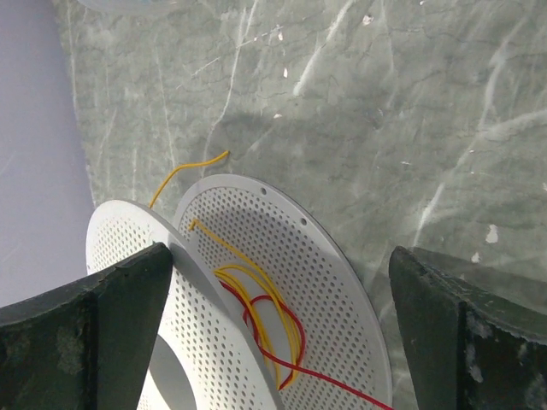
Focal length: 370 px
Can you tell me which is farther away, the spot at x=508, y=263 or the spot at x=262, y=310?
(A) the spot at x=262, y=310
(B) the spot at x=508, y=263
A
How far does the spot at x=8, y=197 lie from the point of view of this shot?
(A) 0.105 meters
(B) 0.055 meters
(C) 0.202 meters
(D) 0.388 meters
D
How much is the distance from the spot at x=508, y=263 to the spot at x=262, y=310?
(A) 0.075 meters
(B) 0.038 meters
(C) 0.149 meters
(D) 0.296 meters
C
